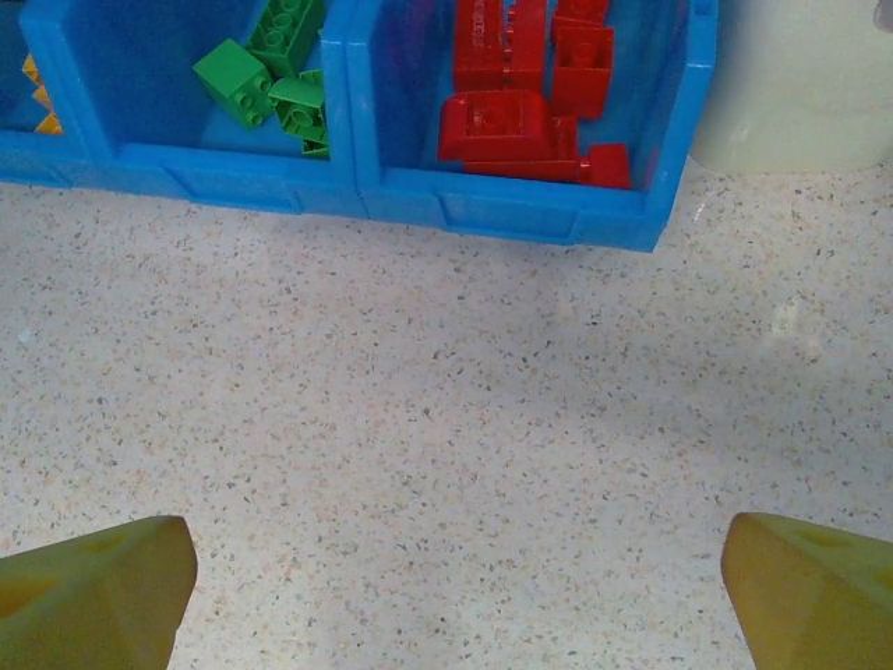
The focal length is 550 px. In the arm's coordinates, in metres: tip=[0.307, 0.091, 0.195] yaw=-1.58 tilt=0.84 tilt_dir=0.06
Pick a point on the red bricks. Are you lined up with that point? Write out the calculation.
Red bricks: pixel (515, 112)
Spot straight below the gripper: (488, 552)
Error right in the image ≈ 0.023 m
Error up in the image ≈ 0.221 m
Image right, in the arm's axes = (cos(yaw), sin(yaw)) = (cos(-1.58), sin(-1.58)) = (-0.009, -1.000)
Image up, in the arm's axes = (-sin(yaw), cos(yaw)) = (1.000, -0.009)
Move = error right × image right + error up × image up = 0.023 × (-0.009, -1.000) + 0.221 × (1.000, -0.009) = (0.221, -0.025) m
New position = tip + move = (0.307, 0.091) + (0.221, -0.025) = (0.528, 0.066) m
Length of the move = √(0.221² + (-0.025)²) = 0.222 m
Lined up (within 0.02 m)? 0.222 ≥ 0.02, so no
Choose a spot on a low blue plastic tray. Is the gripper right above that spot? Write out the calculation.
Low blue plastic tray: pixel (503, 208)
Spot straight below the gripper: (488, 552)
Error right in the image ≈ 0.014 m
Error up in the image ≈ 0.160 m
Image right, in the arm's axes = (cos(yaw), sin(yaw)) = (cos(-1.58), sin(-1.58)) = (-0.009, -1.000)
Image up, in the arm's axes = (-sin(yaw), cos(yaw)) = (1.000, -0.009)
Move = error right × image right + error up × image up = 0.014 × (-0.009, -1.000) + 0.160 × (1.000, -0.009) = (0.160, -0.015) m
New position = tip + move = (0.307, 0.091) + (0.160, -0.015) = (0.467, 0.076) m
Length of the move = √(0.160² + (-0.015)²) = 0.161 m
Lined up (within 0.02 m)? 0.161 ≥ 0.02, so no
